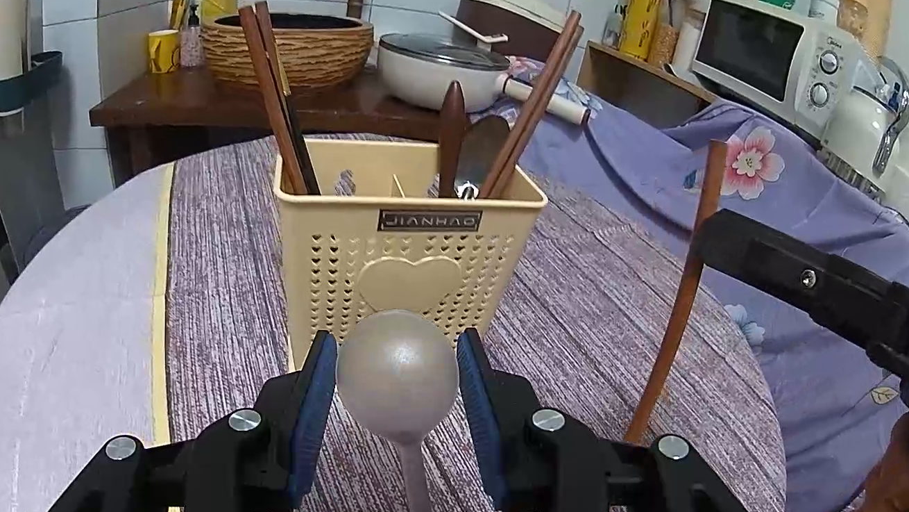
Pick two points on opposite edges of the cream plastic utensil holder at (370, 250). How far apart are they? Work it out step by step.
Actual span ≈ 13.2 cm
Edge pixels: (282, 255), (530, 230)
Span in pixels = √((530 - 282)² + (255 - 230)²) = 249 px
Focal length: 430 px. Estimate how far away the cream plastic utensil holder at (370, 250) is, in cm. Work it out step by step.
Depth = focal length · actual span / span in pixels = 430 · 13.2 / 249 = 22.8 cm
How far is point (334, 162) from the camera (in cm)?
25.3
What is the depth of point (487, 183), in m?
0.252
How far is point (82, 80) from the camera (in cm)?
68.9
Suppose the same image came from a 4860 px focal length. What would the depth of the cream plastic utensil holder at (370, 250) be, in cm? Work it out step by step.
Depth = focal length · actual span / span in pixels = 4860 · 13.2 / 249 = 257.6 cm
